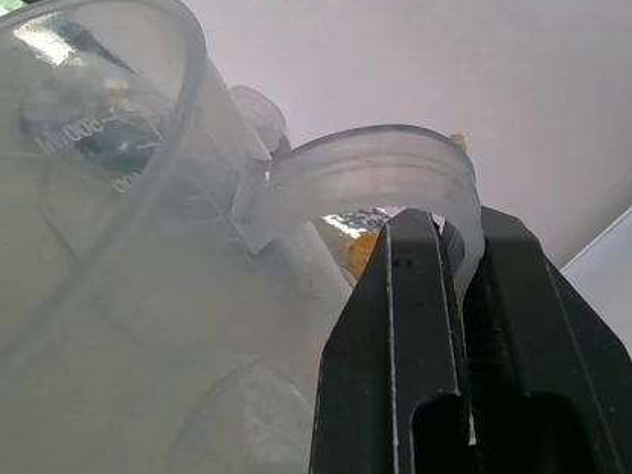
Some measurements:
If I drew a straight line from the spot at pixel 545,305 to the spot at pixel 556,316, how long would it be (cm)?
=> 0.2 cm
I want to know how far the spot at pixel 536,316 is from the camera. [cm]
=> 6.6 cm
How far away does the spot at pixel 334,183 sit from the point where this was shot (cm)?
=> 8.0 cm
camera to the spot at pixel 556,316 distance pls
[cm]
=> 6.5 cm
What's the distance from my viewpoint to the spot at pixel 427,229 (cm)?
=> 7.7 cm
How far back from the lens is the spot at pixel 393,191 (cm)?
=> 7.9 cm
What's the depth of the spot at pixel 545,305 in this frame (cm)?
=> 6.7 cm
